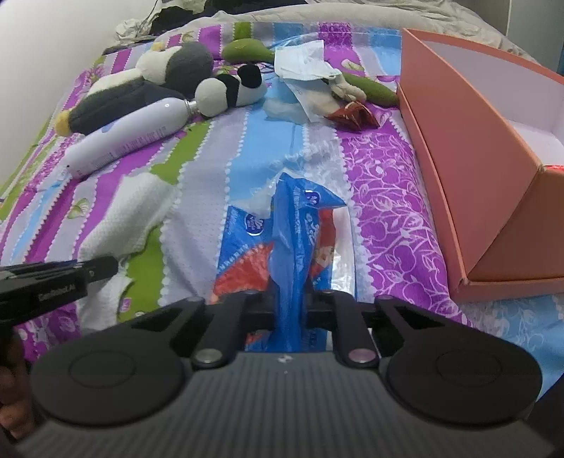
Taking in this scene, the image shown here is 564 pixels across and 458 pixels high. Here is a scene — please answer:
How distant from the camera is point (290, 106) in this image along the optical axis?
320mm

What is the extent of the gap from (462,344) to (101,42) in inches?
79.82

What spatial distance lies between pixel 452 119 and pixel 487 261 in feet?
0.336

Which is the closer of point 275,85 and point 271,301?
point 271,301

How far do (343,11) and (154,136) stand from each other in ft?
1.836

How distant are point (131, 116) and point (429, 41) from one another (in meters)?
0.438

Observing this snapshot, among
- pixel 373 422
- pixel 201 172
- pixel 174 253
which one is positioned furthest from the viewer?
pixel 201 172

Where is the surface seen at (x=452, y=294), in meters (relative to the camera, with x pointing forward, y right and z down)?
(0.140, 0.108, 0.050)

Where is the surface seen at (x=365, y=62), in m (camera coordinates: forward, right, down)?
(0.436, 0.156, -0.308)

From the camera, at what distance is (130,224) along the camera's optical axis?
20.0 centimetres

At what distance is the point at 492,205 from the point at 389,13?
672 millimetres

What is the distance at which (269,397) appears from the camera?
43mm

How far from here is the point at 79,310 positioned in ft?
0.548

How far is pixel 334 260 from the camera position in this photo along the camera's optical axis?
0.478 ft

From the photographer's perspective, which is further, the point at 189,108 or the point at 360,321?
the point at 189,108

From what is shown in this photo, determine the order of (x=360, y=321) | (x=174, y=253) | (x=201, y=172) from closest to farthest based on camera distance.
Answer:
(x=360, y=321)
(x=174, y=253)
(x=201, y=172)

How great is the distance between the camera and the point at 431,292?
0.146 meters

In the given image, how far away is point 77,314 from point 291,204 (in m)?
0.214

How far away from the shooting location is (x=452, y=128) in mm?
154

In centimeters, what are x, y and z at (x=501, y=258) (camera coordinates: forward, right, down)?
(10.7, 11.9, 2.3)

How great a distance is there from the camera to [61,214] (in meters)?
0.275

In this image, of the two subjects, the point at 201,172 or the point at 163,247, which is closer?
the point at 163,247

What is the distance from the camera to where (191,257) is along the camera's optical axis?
0.187 m
